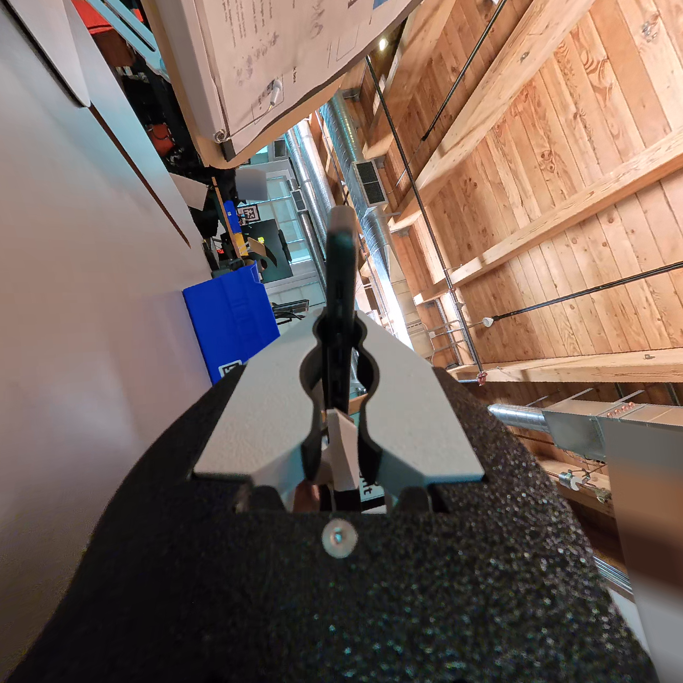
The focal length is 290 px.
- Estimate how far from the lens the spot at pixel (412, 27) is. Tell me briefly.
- 2.90 meters from the camera.
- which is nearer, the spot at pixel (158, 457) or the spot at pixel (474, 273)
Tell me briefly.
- Looks like the spot at pixel (158, 457).
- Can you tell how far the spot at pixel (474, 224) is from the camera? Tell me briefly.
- Close to 3.42 meters.
